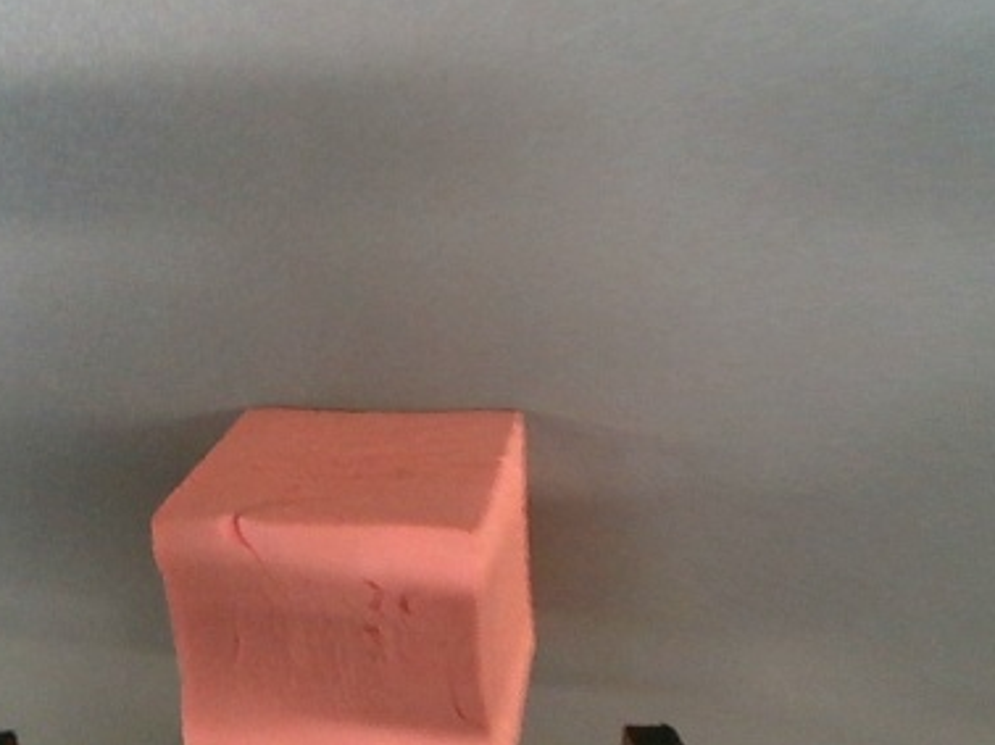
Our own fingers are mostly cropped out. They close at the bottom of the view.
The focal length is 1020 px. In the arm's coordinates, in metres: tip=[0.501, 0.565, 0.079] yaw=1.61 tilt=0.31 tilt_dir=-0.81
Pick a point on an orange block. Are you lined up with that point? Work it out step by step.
Orange block: pixel (351, 614)
Spot straight below the gripper: (342, 701)
Error right in the picture ≈ 0.002 m
Error up in the picture ≈ 0.018 m
Picture right, in the arm's axes = (cos(yaw), sin(yaw)) = (cos(1.61), sin(1.61)) = (-0.039, 0.999)
Picture up, in the arm's axes = (-sin(yaw), cos(yaw)) = (-0.999, -0.039)
Move = error right × picture right + error up × picture up = 0.002 × (-0.039, 0.999) + 0.018 × (-0.999, -0.039) = (-0.018, 0.001) m
Target = tip + move = (0.501, 0.565) + (-0.018, 0.001) = (0.483, 0.566) m
Distance to move = √((-0.018)² + 0.001²) = 0.018 m
Lined up (within 0.02 m)? 0.018 < 0.02, so yes
